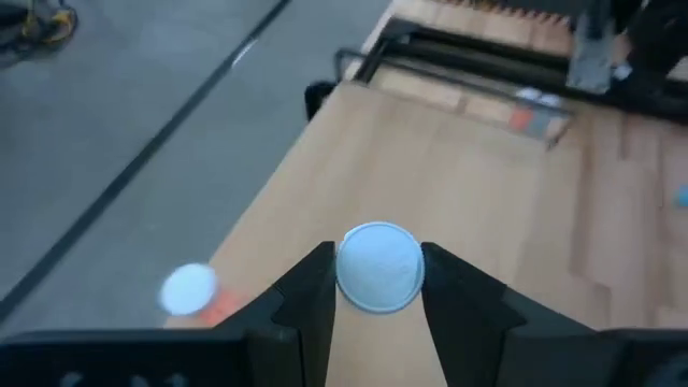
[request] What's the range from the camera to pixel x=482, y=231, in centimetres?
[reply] 24.7 cm
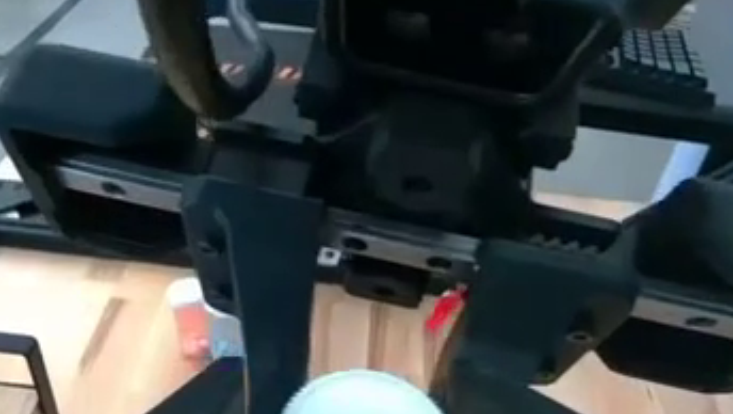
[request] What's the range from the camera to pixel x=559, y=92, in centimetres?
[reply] 13.7 cm
